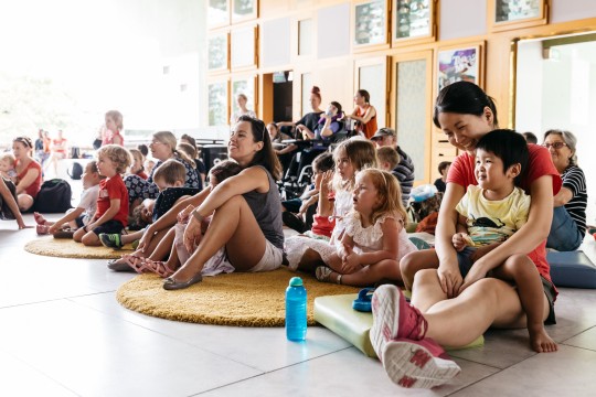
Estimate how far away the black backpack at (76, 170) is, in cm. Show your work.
Opposite edges: (75, 161), (75, 180)
Real span ≈ 34.9 cm
Span in the image = 180 − 161 = 19 px
Focal length ≈ 600 px
Distance = focal length × real span / span in the image = 600 × 34.9 / 19 = 1102.1 cm
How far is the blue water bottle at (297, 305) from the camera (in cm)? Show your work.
Opposite edges: (296, 276), (296, 341)
Real span ≈ 22.6 cm
Span in the image = 341 − 276 = 65 px
Distance = focal length × real span / span in the image = 600 × 22.6 / 65 = 208.6 cm
